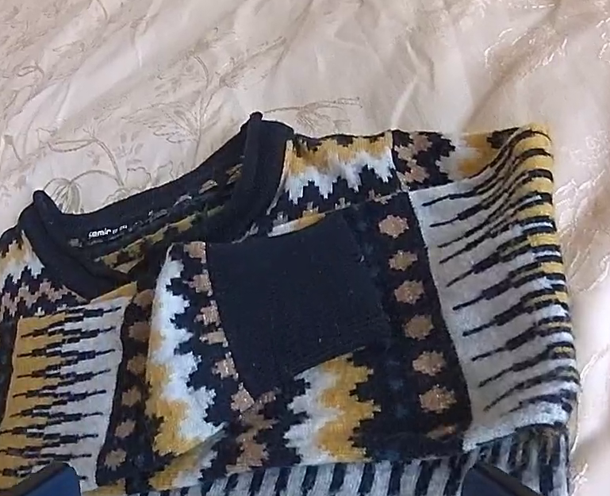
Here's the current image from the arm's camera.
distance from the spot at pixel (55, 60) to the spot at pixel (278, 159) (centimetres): 41.7
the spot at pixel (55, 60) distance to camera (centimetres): 59.0
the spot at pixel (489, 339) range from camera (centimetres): 20.9
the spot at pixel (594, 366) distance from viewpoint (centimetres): 19.6
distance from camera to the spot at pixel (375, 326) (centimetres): 23.8
